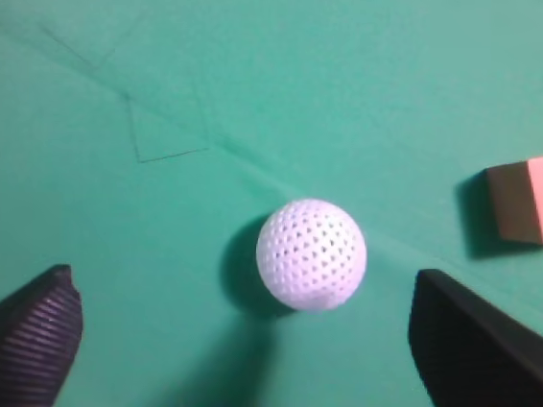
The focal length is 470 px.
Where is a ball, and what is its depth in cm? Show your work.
Pixel: (312, 254)
Opposite edges: (311, 199), (311, 310)
Apparent span = 310 − 199 = 111 px
Actual span ≈ 4.1 cm
Depth = focal length × actual span / apparent span = 470 × 4.1 / 111 = 17.4 cm
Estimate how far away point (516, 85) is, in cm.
20.9
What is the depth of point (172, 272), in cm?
20.4
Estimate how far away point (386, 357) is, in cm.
19.5
